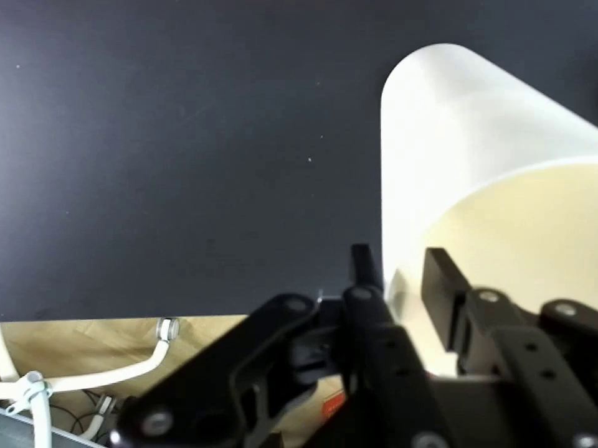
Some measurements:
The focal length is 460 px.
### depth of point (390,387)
about 83 mm

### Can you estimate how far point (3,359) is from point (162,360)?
about 466 mm

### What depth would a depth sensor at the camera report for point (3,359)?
about 1157 mm

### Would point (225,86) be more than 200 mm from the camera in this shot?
yes

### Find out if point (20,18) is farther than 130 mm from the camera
yes

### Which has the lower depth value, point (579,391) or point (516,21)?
point (579,391)

